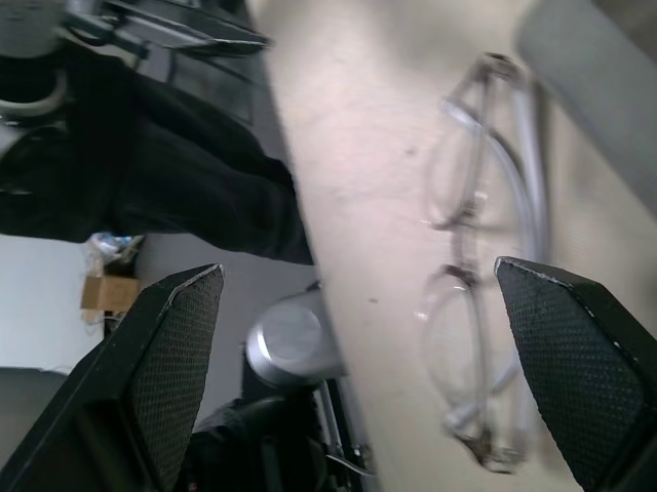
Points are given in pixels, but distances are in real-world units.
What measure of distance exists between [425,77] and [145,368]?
164mm

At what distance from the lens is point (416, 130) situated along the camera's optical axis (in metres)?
0.18

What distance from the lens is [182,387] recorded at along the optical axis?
0.07 m

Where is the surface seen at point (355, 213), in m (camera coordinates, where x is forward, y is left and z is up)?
(0.196, -0.015, 0.015)

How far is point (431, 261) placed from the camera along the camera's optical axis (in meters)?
0.16

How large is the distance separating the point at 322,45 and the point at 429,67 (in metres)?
0.09

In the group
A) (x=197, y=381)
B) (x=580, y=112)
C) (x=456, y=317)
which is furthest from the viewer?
(x=456, y=317)

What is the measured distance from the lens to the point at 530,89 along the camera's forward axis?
5.33 inches

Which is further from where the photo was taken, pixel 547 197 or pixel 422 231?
pixel 422 231

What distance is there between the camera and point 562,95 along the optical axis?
120 millimetres

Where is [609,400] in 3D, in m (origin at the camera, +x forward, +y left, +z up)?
(0.064, -0.045, -0.024)

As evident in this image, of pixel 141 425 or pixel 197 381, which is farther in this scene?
pixel 197 381

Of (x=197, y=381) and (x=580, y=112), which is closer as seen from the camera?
(x=197, y=381)

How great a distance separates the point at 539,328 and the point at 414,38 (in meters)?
0.15

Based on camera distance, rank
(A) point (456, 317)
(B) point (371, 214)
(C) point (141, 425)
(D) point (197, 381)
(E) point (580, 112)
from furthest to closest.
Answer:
(B) point (371, 214) → (A) point (456, 317) → (E) point (580, 112) → (D) point (197, 381) → (C) point (141, 425)

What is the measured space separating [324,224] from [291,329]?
0.22 m

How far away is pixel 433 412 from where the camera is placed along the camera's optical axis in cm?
14.7

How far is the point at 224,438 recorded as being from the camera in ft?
1.06

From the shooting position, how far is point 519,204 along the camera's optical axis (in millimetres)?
135

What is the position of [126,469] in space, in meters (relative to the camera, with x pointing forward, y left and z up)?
(0.061, 0.030, -0.034)

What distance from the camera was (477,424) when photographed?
13.2 cm

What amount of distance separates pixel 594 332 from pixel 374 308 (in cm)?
11.4
